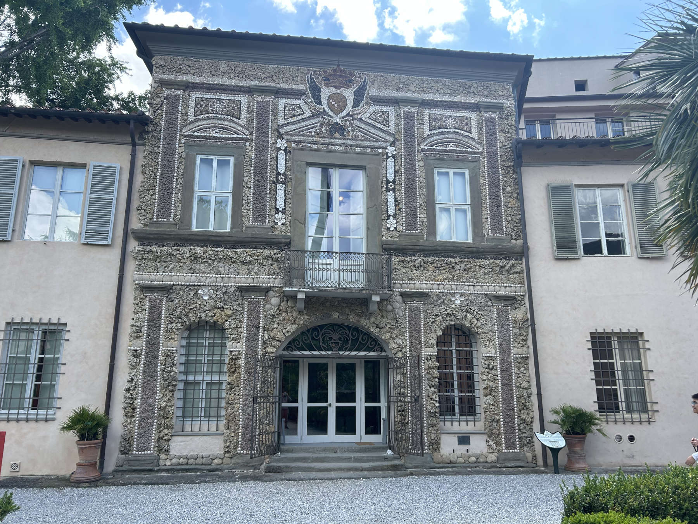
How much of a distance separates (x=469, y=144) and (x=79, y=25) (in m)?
10.3

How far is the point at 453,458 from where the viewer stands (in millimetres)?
10289

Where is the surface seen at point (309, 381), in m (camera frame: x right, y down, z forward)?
(-0.87, 2.61, 10.88)

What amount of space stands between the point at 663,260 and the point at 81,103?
15.9 metres

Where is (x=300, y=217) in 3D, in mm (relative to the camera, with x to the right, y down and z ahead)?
(-1060, -983, 10930)

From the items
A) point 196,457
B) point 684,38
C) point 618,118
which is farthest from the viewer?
point 196,457

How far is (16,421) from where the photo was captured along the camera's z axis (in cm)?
952

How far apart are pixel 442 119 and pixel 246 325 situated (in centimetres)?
660

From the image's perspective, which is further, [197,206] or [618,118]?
[197,206]

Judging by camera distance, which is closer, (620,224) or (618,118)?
(618,118)

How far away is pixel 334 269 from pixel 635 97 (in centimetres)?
610

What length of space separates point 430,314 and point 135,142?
7.47 m

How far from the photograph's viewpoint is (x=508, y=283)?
11.2 metres

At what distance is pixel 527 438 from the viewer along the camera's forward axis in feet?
34.6

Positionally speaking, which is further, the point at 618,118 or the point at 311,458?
the point at 311,458

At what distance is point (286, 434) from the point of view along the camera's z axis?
1064 cm

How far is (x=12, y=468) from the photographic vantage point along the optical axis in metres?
9.34

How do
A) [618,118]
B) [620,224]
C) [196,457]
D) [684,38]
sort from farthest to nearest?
[620,224]
[196,457]
[618,118]
[684,38]

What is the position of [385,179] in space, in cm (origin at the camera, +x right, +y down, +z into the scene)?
(83, -189, 1138)

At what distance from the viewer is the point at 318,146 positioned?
37.2 feet

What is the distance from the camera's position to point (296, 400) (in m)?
10.8

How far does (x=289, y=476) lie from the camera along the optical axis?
9227 millimetres

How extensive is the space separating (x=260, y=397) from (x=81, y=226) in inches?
205
